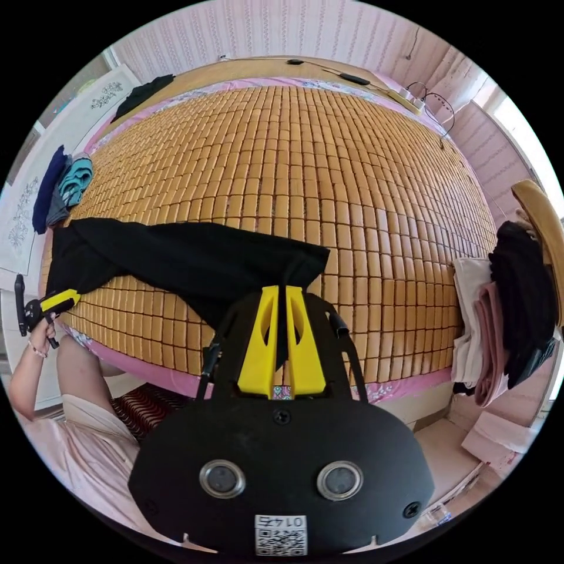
<question>Camera distance of the surface at (244, 243)?</question>
<answer>Approx. 9.7 inches.</answer>
<question>What's the range from the camera to the surface at (187, 171)?</question>
<answer>Approx. 10.9 inches.</answer>
<question>Range to the surface at (320, 372)?</question>
<answer>Approx. 2.5 inches.</answer>
<question>Distance from the surface at (211, 333) to the surface at (259, 232)?</question>
<answer>Approx. 6.9 inches.</answer>
<question>What is the Euclidean distance between the surface at (244, 243) and the surface at (318, 375)?</question>
<answer>Approx. 8.9 inches.</answer>
<question>Which has the larger depth value, the surface at (211, 333) or the surface at (318, 375)?</question>
<answer>The surface at (211, 333).</answer>
<question>In this picture, how far from the camera is the surface at (259, 232)?</question>
<answer>Approx. 9.9 inches.</answer>
